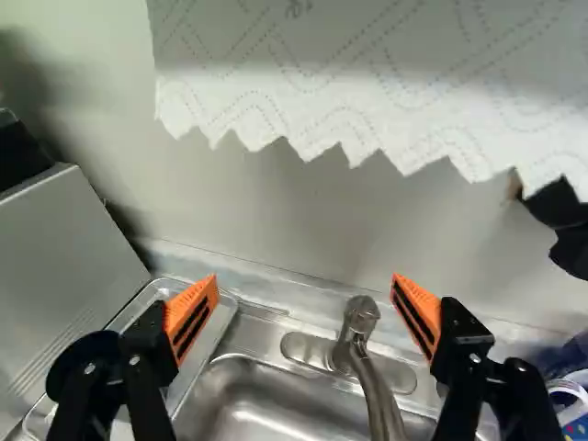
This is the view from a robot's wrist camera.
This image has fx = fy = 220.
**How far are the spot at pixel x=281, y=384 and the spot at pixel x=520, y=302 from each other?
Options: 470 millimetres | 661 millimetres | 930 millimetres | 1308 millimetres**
470 millimetres

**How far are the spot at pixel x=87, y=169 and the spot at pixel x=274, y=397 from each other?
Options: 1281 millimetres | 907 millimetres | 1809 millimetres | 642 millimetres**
642 millimetres

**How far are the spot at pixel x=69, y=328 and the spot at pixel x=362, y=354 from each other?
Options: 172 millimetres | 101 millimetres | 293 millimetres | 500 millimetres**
500 millimetres

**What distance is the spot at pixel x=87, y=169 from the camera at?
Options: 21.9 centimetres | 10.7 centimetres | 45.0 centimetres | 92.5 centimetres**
45.0 centimetres

